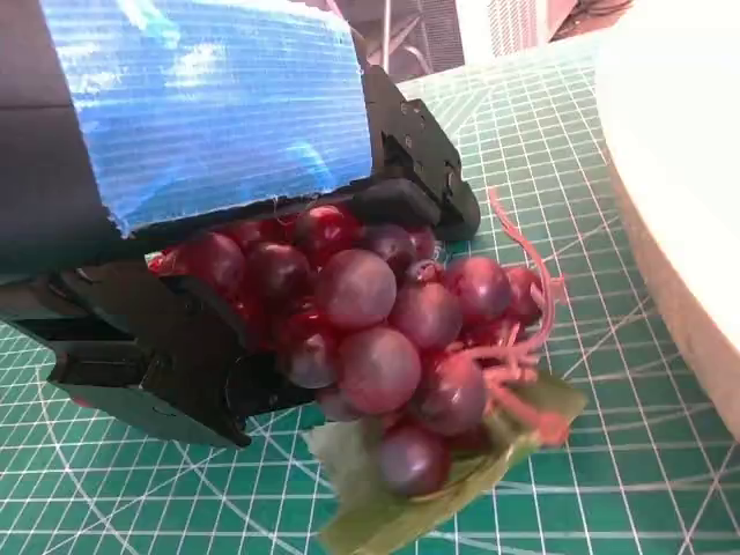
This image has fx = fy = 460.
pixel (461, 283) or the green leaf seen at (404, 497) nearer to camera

green leaf seen at (404, 497)

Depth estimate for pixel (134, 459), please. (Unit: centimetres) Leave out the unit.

15.5

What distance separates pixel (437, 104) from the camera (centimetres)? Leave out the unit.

28.3

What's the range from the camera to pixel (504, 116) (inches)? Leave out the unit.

9.7

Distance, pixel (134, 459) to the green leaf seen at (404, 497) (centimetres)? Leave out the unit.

10.6

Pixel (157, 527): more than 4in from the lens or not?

yes

